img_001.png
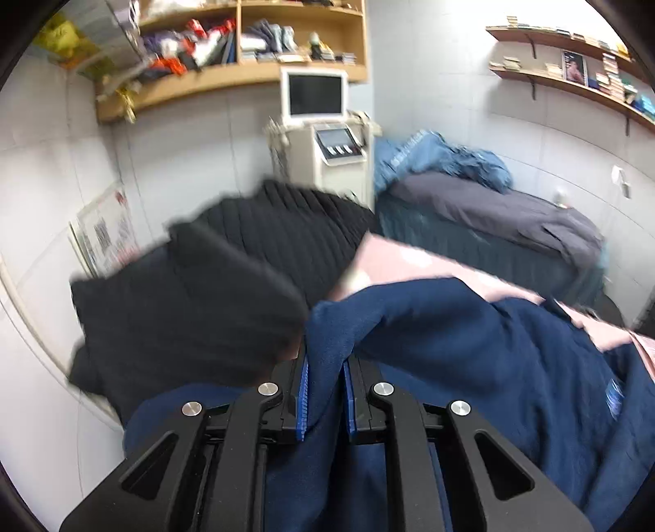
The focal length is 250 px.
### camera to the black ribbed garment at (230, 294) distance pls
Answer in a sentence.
The black ribbed garment at (230, 294) sits 270 mm from the camera.

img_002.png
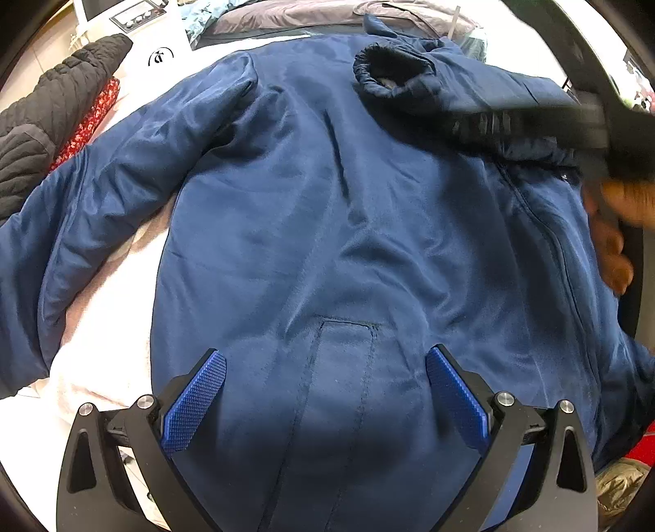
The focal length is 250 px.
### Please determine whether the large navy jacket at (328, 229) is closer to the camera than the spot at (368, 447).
no

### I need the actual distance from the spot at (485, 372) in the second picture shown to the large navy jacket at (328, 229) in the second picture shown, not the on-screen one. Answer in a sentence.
Between the spot at (485, 372) in the second picture shown and the large navy jacket at (328, 229) in the second picture shown, the distance is 115 mm.

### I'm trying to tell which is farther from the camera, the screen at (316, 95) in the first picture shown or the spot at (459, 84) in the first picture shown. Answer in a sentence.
Depth comparison of the screen at (316, 95) in the first picture shown and the spot at (459, 84) in the first picture shown: the farther is the spot at (459, 84) in the first picture shown.

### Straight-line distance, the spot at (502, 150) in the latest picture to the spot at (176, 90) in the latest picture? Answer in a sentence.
A string stretched from the spot at (502, 150) in the latest picture to the spot at (176, 90) in the latest picture would measure 336 mm.

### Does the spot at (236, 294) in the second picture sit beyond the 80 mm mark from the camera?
yes

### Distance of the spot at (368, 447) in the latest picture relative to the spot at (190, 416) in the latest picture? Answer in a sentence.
From the spot at (190, 416) in the latest picture to the spot at (368, 447) in the latest picture it is 78 mm.

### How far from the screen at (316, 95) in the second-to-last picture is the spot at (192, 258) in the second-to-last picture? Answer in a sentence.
The segment joining the spot at (192, 258) in the second-to-last picture and the screen at (316, 95) in the second-to-last picture has a length of 1086 mm.

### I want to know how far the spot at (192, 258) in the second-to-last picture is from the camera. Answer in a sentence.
The camera sees the spot at (192, 258) in the second-to-last picture at a depth of 292 mm.

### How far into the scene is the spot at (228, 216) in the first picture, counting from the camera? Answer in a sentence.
The spot at (228, 216) in the first picture appears at a camera distance of 340 mm.

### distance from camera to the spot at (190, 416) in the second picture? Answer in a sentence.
Seen from the camera, the spot at (190, 416) in the second picture lies at a depth of 73 mm.

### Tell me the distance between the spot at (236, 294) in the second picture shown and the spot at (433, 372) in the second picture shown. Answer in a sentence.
The distance of the spot at (236, 294) in the second picture shown from the spot at (433, 372) in the second picture shown is about 104 mm.

